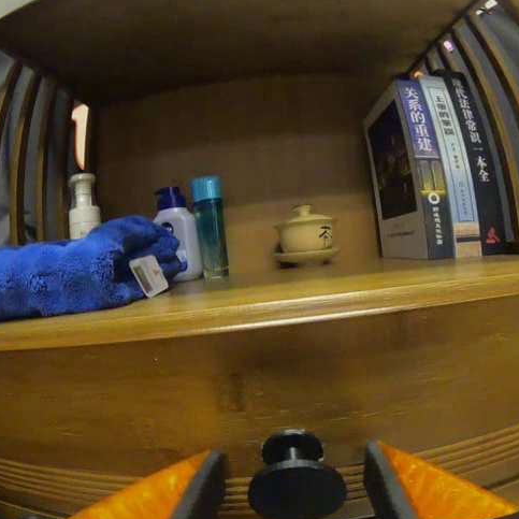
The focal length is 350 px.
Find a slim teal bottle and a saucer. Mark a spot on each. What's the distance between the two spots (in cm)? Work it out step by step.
Slim teal bottle: pixel (206, 187), depth ≈ 40.6 cm
Saucer: pixel (306, 257), depth ≈ 43.5 cm
Offset in the image plane ≈ 16.0 cm
Depth offset = 43.5 - 40.6 = 2.9 cm
Distance = sqrt(offset in the image plane^2 + depth offset^2) = sqrt(16.0^2 + 2.9^2) = 16.3 cm
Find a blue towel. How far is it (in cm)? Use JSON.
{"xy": [68, 275], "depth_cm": 19.3}
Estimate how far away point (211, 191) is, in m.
0.409
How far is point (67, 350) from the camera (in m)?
0.162
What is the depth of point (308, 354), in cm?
16.7
